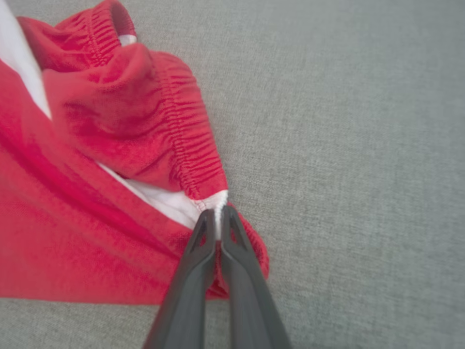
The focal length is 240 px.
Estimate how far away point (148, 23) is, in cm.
16.8
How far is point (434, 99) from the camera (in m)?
0.126
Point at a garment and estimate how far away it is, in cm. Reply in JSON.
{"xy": [65, 178], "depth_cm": 11.4}
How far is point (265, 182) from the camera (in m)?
0.114
